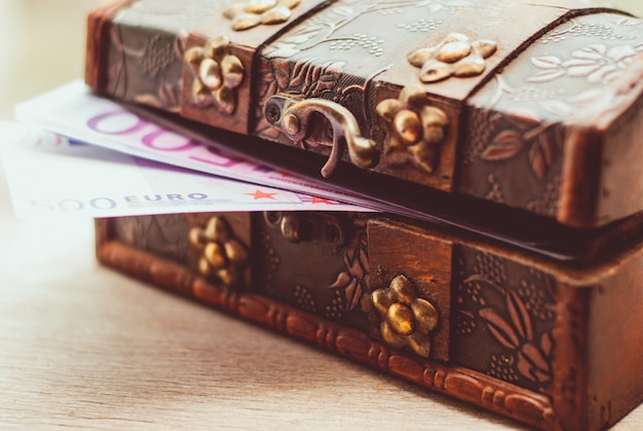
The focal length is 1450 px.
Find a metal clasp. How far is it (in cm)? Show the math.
Pixel: (339, 123)
Endpoints: (268, 100), (378, 157)
Apparent size = sqrt((378 - 268)**2 + (157 - 100)**2) = 124 px
Real size ~ 2.9 cm
Depth = focal length * real size / apparent size = 1450 * 2.9 / 124 = 33.9 cm
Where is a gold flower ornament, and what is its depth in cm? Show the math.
Pixel: (452, 58)
Endpoints: (413, 65), (496, 48)
Apparent size = sqrt((496 - 413)**2 + (65 - 48)**2) = 85 px
Real size ~ 1.9 cm
Depth = focal length * real size / apparent size = 1450 * 1.9 / 85 = 32.4 cm
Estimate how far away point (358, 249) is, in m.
0.34
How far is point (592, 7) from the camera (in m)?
0.34
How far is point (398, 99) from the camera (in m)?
0.32
